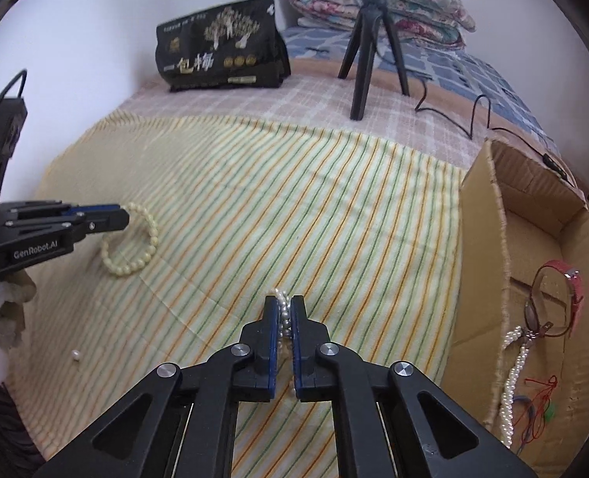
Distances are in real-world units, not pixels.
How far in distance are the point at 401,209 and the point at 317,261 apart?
0.080 meters

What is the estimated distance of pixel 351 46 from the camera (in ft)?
0.858

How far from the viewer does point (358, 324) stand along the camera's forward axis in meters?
0.133

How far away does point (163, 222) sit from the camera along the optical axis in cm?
18.2

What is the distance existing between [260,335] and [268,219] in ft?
0.337

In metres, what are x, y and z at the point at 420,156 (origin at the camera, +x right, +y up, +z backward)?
(0.124, 0.080, -0.202)

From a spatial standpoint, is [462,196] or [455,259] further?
[462,196]

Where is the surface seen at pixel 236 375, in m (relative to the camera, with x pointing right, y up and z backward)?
(-0.019, -0.045, -0.068)

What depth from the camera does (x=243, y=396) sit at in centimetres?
6.5

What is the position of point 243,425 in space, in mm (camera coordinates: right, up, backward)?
(-28, -107, -105)

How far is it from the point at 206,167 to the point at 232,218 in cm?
7.3

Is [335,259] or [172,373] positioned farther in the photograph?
[335,259]

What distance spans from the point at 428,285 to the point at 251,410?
0.136 meters

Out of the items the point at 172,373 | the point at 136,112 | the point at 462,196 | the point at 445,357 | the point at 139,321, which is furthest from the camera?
the point at 136,112

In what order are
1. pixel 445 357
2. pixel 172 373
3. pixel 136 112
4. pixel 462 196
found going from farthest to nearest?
pixel 136 112 → pixel 462 196 → pixel 445 357 → pixel 172 373

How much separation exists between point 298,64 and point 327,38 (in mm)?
373

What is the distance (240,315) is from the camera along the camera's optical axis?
140 millimetres

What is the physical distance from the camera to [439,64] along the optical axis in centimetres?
48.2

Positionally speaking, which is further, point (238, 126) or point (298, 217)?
point (238, 126)

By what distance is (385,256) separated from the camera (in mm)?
155

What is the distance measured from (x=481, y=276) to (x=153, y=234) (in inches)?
9.29

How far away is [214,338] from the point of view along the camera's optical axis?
132 millimetres

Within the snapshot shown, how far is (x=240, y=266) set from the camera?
157 millimetres
